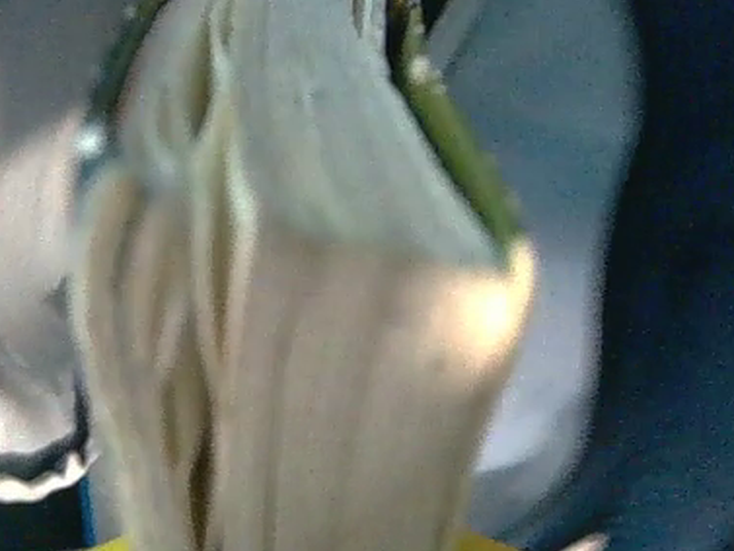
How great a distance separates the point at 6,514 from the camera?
0.772 meters

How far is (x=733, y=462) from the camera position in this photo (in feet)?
0.707

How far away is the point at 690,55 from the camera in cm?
20.9

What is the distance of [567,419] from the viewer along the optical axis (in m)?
0.197
